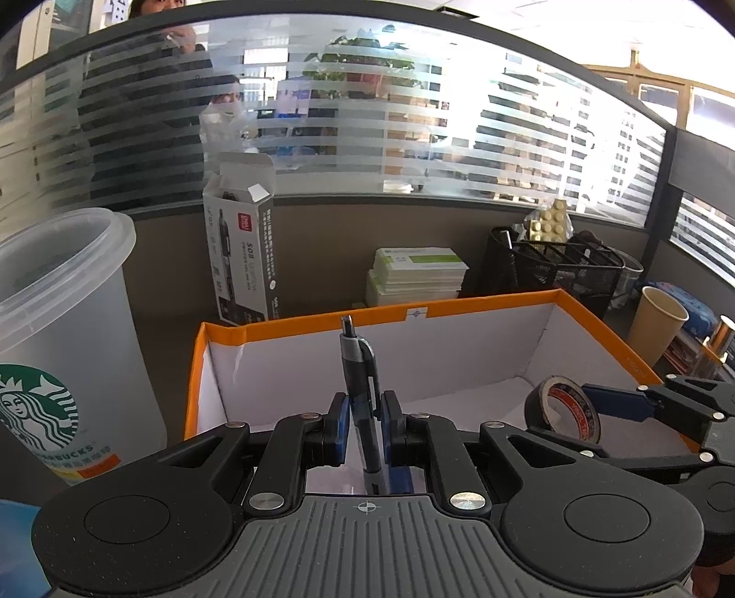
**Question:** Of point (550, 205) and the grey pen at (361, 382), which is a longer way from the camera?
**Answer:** Point (550, 205)

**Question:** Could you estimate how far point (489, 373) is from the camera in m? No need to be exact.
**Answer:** About 0.30 m

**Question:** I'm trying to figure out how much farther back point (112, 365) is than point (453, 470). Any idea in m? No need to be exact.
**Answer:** About 0.08 m

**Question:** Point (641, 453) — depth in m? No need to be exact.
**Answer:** About 0.18 m

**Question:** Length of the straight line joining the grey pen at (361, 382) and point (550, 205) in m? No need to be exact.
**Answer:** About 0.40 m

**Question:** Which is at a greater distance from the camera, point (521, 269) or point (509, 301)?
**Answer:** Point (521, 269)

